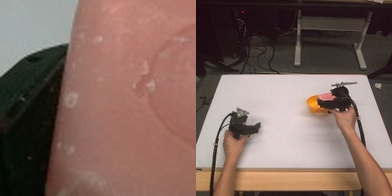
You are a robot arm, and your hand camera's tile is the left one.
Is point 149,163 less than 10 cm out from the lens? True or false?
true
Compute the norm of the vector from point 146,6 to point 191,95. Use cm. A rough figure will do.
2
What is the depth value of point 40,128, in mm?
82
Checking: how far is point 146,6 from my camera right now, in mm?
81
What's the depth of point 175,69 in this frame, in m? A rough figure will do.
0.08
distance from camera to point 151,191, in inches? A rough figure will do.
3
